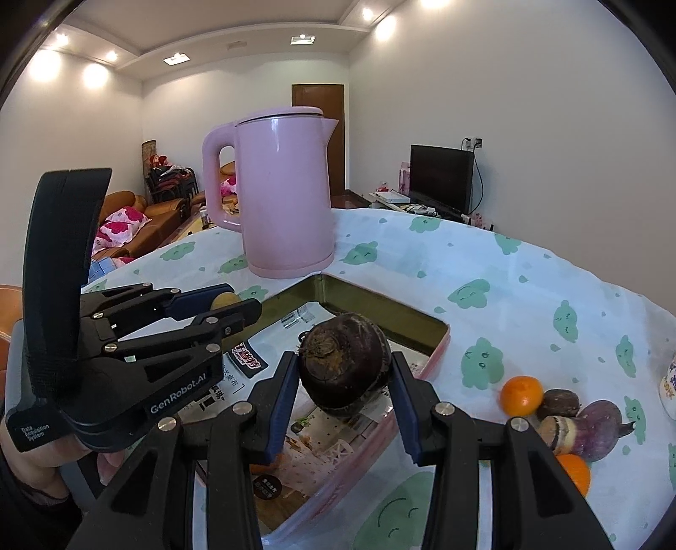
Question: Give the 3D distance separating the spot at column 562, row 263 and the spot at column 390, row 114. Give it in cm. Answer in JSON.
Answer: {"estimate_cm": 289.0}

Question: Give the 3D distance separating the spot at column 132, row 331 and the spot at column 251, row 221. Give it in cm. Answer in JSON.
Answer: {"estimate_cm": 23.6}

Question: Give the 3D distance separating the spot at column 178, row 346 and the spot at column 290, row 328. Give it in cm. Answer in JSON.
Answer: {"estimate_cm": 15.0}

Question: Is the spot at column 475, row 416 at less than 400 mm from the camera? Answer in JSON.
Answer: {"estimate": true}

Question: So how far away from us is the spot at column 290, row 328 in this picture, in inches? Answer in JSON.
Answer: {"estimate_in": 10.0}

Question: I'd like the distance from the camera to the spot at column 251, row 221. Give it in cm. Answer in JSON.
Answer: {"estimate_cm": 33.0}

